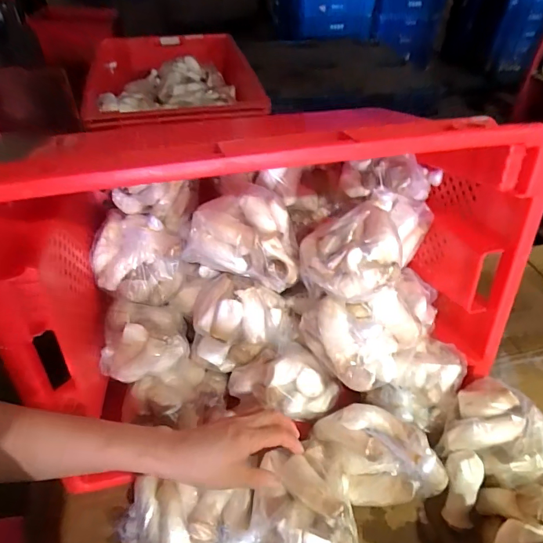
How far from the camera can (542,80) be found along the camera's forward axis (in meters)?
2.059

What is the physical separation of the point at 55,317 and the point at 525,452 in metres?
0.603

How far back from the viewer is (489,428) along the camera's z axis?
1.729 ft

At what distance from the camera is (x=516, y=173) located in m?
0.486

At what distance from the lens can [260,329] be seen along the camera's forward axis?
585 mm

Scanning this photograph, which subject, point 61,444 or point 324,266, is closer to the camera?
point 61,444

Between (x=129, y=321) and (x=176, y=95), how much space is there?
82.2cm

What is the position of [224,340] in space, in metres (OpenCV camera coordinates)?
(-0.067, 0.097, 0.585)

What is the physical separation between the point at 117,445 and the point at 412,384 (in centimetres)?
37.3

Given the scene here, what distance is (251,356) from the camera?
1.988 feet

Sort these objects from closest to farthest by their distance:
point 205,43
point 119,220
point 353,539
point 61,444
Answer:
1. point 61,444
2. point 353,539
3. point 119,220
4. point 205,43

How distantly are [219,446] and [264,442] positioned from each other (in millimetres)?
49

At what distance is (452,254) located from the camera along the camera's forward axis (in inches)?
24.13

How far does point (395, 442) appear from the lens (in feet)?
1.684

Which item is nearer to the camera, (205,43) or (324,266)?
(324,266)

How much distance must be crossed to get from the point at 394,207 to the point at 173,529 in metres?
0.502

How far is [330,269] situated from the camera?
0.516 m

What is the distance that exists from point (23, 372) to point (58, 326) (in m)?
0.057

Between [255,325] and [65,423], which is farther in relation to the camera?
[255,325]

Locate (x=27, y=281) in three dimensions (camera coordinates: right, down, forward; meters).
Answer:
(-0.237, 0.009, 0.403)

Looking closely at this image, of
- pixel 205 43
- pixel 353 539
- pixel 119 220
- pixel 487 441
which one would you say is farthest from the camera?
pixel 205 43

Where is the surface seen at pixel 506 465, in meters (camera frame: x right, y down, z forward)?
(0.311, 0.256, 0.548)

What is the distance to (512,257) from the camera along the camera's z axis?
538 mm
